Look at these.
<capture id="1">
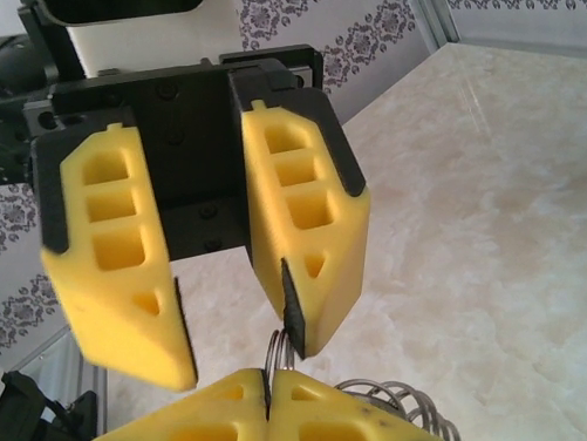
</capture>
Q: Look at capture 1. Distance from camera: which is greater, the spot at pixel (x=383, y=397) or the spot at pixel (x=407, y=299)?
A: The spot at pixel (x=407, y=299)
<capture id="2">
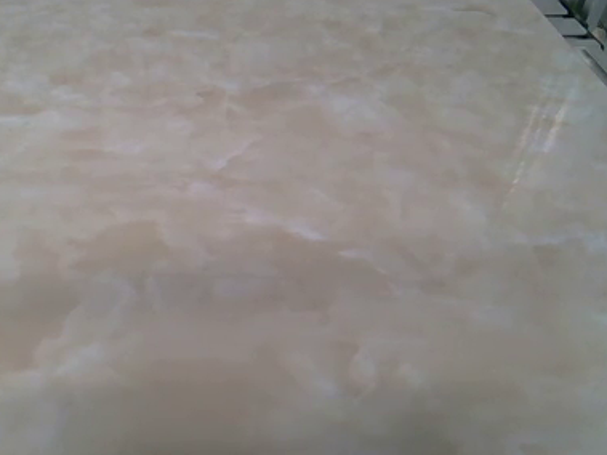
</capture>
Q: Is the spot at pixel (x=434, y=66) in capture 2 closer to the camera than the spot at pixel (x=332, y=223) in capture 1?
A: No
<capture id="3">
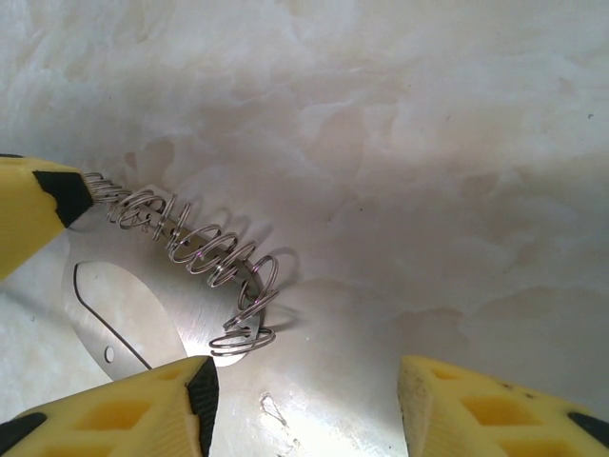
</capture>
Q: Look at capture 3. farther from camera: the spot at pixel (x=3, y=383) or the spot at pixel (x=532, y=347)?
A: The spot at pixel (x=3, y=383)
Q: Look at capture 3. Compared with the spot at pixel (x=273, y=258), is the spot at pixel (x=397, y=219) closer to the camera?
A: Yes
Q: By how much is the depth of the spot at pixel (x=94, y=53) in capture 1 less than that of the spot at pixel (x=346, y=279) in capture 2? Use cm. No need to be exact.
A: 10 centimeters
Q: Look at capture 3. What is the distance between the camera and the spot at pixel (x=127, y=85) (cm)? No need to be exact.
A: ~21 centimeters
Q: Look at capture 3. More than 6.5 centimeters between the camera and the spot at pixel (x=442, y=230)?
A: Yes
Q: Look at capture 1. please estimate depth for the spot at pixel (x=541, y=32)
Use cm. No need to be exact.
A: ~62 centimeters
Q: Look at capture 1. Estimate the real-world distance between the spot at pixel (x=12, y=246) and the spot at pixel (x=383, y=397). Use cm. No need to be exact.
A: ~61 centimeters
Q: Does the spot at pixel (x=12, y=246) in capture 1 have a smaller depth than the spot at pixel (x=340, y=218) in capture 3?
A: No
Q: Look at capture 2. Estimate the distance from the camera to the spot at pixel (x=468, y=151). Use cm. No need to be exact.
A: ~30 centimeters
